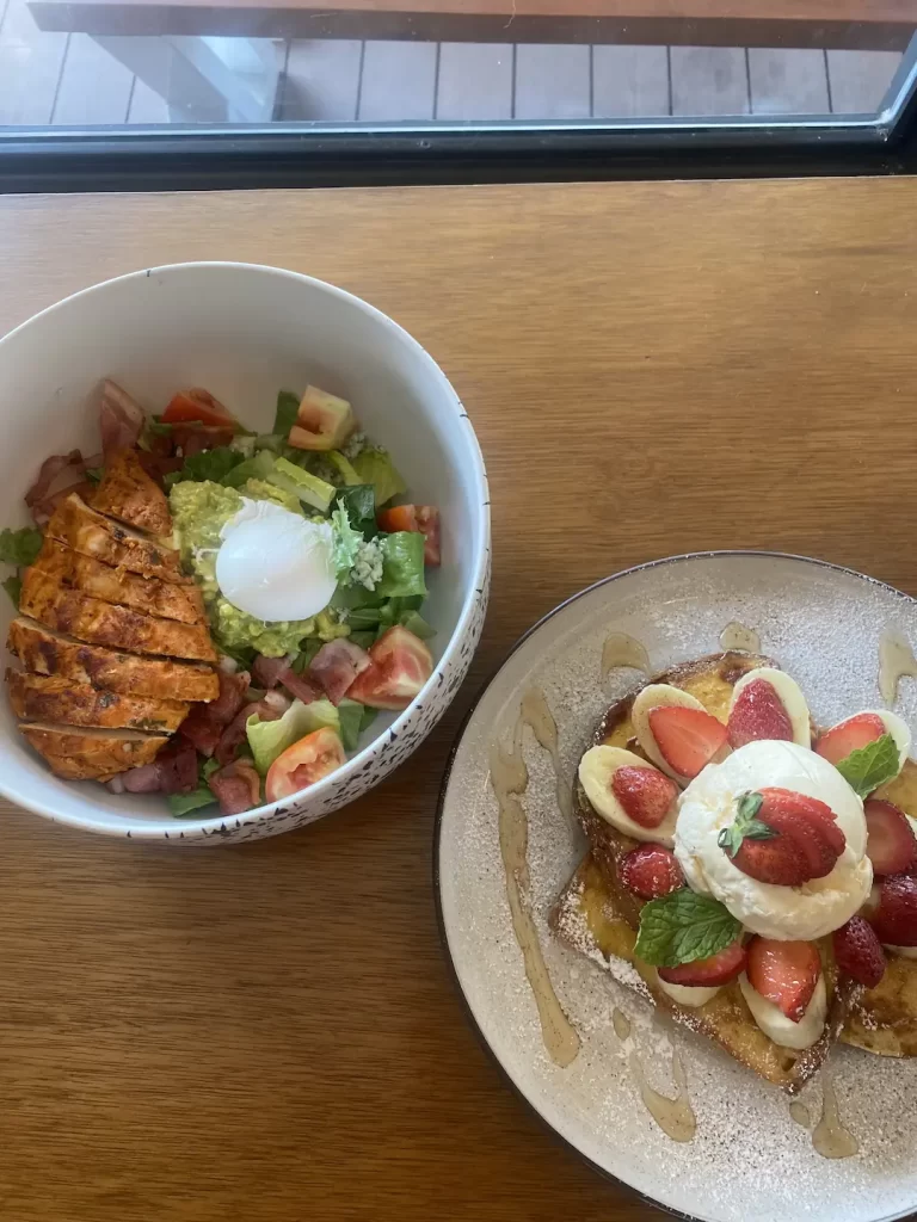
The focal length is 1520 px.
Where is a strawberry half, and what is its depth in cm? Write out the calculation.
Location: (782, 837)
Endpoints: (722, 829), (844, 845)
Size in the image = √((844 - 722)² + (845 - 829)²) = 123 px
Physical size ≈ 3.8 cm
Distance from the camera = focal length · physical size / size in the image = 1520 · 3.8 / 123 = 47.0 cm
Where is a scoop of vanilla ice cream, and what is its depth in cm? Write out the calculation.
Location: (756, 895)
Endpoints: (709, 765), (838, 926)
Size in the image = √((838 - 709)² + (926 - 765)²) = 206 px
Physical size ≈ 6.7 cm
Distance from the camera = focal length · physical size / size in the image = 1520 · 6.7 / 206 = 49.4 cm
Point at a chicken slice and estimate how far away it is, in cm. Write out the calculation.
Location: (110, 665)
Endpoints: (7, 641), (217, 692)
Size in the image = √((217 - 7)² + (692 - 641)²) = 216 px
Physical size ≈ 7.3 cm
Distance from the camera = focal length · physical size / size in the image = 1520 · 7.3 / 216 = 51.4 cm
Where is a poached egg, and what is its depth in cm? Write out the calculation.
Location: (275, 562)
Endpoints: (229, 519), (324, 608)
Size in the image = √((324 - 229)² + (608 - 519)²) = 130 px
Physical size ≈ 4.5 cm
Distance from the camera = focal length · physical size / size in the image = 1520 · 4.5 / 130 = 52.6 cm
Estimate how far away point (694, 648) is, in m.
0.547
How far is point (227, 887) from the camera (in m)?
0.533
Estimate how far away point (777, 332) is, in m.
0.596
